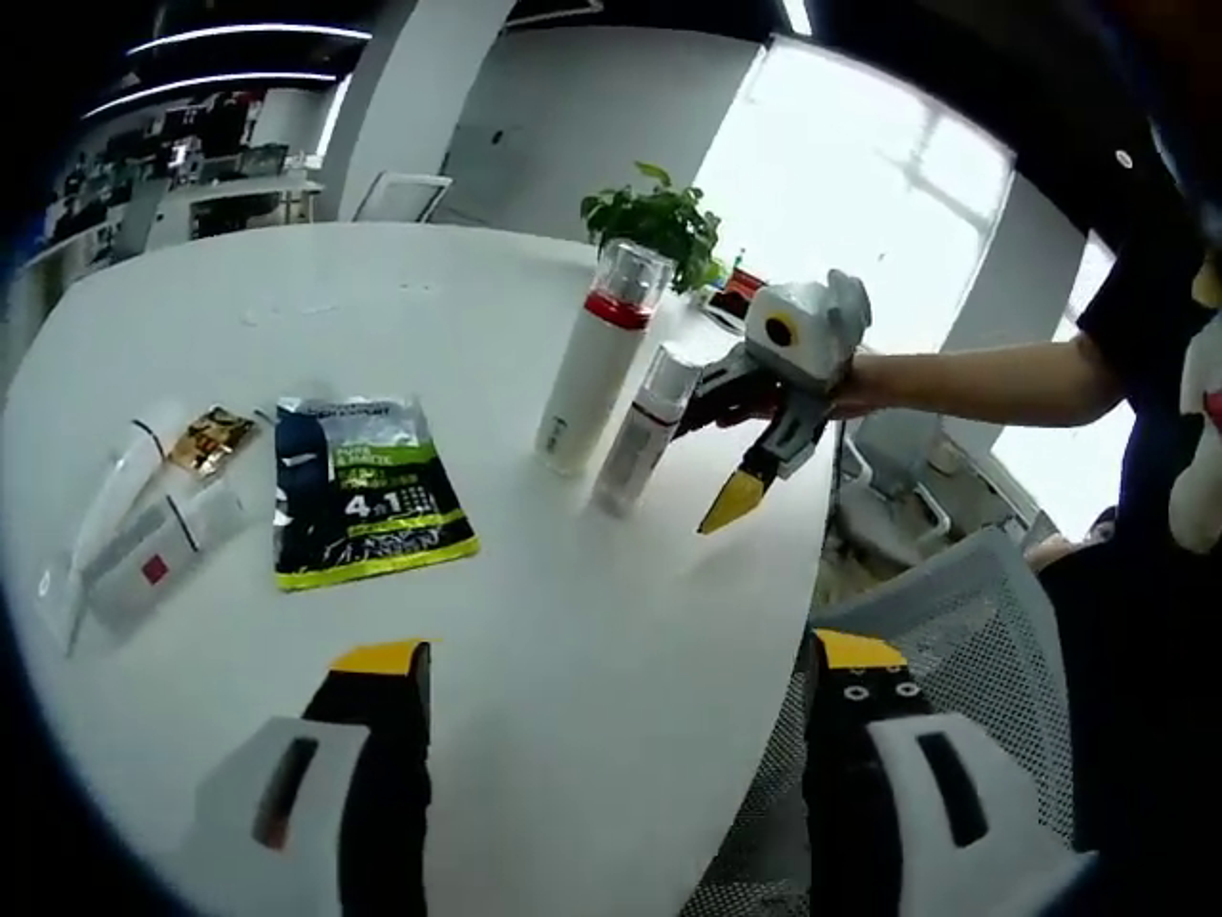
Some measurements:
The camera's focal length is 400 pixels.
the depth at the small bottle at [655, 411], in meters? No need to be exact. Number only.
0.24
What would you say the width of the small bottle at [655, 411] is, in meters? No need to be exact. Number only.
0.03
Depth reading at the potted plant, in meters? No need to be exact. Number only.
0.83
